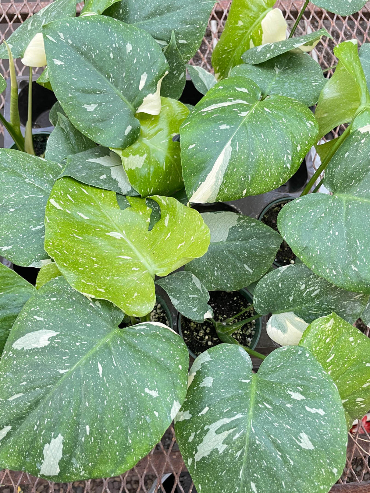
1. what depth is the black plastic nursery pot near (211,332) at
Approximately 71.7 centimeters.
2. How much does the fenestrated leaf near (119,243) measure along its longest side?
Approximately 16.6 centimeters.
3. Okay, and how long is the black plastic nursery pot near (211,332)?
Approximately 11.0 centimeters.
